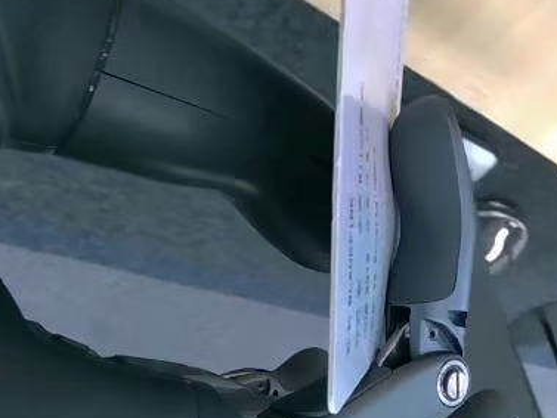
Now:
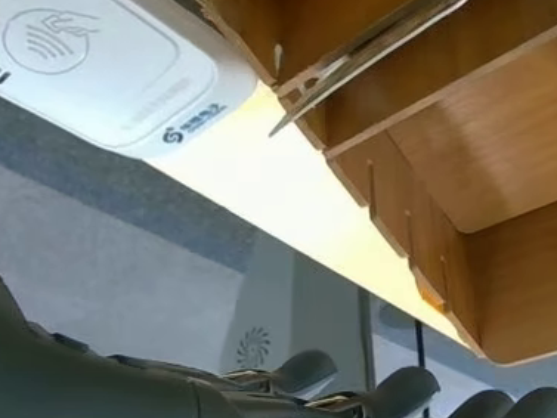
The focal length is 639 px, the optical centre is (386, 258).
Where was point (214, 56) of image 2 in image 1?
out of view
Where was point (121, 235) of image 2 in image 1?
[226, 310]
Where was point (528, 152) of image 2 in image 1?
out of view
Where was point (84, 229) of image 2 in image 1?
[189, 313]
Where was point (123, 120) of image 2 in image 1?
out of view
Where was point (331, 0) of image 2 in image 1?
out of view
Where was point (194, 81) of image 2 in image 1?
out of view
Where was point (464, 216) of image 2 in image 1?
out of view
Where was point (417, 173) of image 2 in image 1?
out of view
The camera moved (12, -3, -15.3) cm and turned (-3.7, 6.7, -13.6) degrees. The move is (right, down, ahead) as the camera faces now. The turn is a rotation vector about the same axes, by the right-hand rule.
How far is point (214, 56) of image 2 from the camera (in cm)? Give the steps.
In image 1: out of view, so can't triangulate
Depth ≈ 24.8 cm
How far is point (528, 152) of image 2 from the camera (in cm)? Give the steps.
In image 1: out of view, so can't triangulate
Depth ≈ 25.2 cm
